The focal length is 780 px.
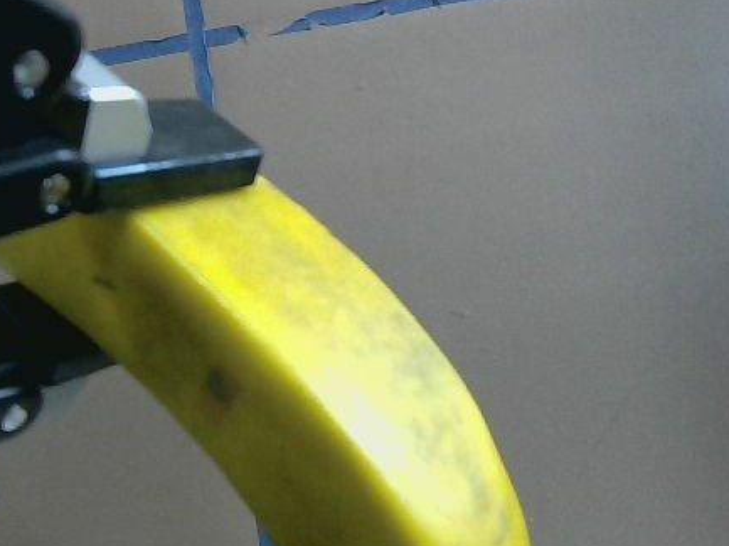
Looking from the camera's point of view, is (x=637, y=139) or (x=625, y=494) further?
(x=637, y=139)

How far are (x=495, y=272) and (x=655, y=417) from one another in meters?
0.098

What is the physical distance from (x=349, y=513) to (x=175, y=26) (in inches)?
13.45

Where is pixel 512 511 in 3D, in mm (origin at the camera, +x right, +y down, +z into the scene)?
(23, 37, 127)

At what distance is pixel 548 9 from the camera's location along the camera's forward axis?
0.403m

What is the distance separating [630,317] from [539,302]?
0.140ft

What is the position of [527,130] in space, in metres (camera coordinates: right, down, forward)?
(0.082, -0.072, 0.394)

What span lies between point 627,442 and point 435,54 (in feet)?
0.686

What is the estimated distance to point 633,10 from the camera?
0.404 metres

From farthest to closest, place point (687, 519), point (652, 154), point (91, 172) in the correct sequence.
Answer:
point (652, 154)
point (687, 519)
point (91, 172)

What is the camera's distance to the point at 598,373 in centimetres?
37.7

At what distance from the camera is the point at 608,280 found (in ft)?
1.259

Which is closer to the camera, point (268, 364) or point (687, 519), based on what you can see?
point (268, 364)

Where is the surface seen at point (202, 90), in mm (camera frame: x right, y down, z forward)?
(-83, -94, 393)

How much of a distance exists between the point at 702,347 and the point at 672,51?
5.86 inches

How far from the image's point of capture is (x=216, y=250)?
124 mm

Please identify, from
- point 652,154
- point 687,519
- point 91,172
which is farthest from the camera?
point 652,154

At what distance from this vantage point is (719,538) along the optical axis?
1.209ft

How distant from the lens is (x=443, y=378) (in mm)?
131

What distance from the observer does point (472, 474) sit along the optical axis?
12.2 centimetres

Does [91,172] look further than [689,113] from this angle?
No

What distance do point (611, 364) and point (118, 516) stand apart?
241mm

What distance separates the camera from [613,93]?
39.8 cm
